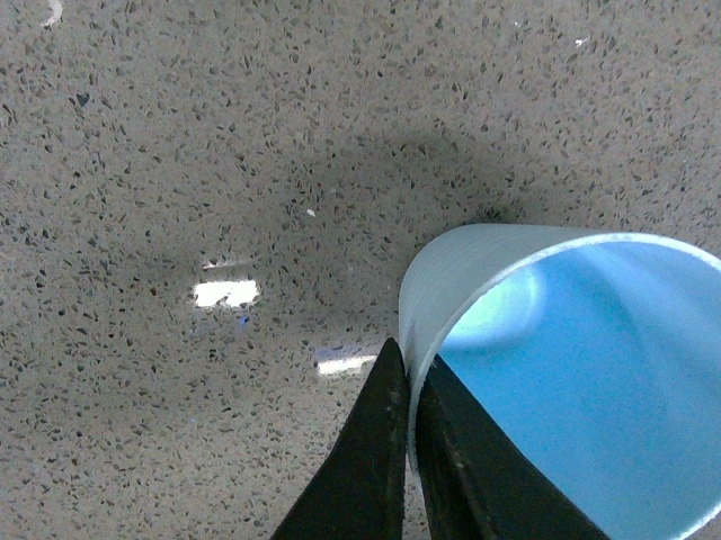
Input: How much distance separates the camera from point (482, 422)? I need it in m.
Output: About 0.073m
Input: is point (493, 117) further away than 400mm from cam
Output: No
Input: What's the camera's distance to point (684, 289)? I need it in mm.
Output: About 102mm
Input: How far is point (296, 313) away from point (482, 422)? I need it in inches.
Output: About 4.0in
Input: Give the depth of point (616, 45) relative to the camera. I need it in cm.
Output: About 16.0cm
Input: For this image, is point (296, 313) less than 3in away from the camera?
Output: No
